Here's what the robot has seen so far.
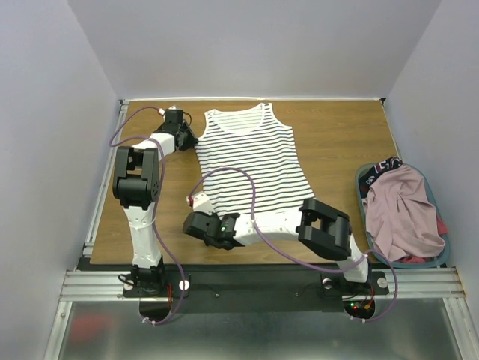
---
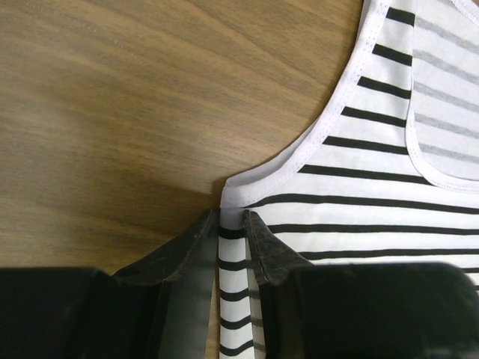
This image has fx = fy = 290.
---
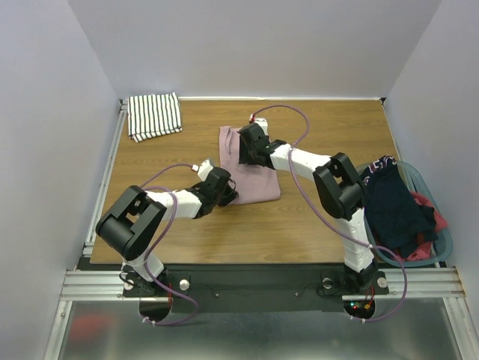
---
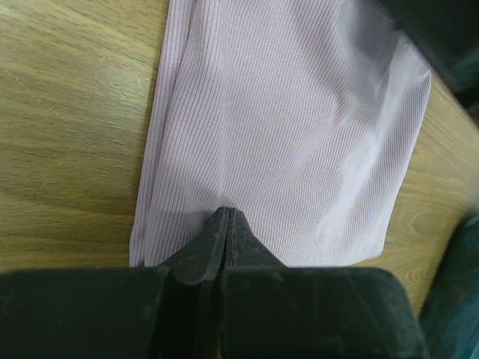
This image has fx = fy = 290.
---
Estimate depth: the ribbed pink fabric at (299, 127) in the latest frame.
I'd say 16.4 centimeters.
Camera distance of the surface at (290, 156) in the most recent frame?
It's about 16.8 centimeters away.
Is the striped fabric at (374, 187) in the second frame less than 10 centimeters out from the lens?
nope
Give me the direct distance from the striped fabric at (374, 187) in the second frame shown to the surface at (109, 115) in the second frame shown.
It's about 16.0 centimeters.
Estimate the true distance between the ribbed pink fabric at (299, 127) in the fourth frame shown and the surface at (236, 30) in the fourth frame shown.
Somewhere around 6.2 centimeters.
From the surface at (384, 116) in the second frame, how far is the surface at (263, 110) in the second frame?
8.3 centimeters or so.
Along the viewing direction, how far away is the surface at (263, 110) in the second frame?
Its depth is about 15.3 centimeters.
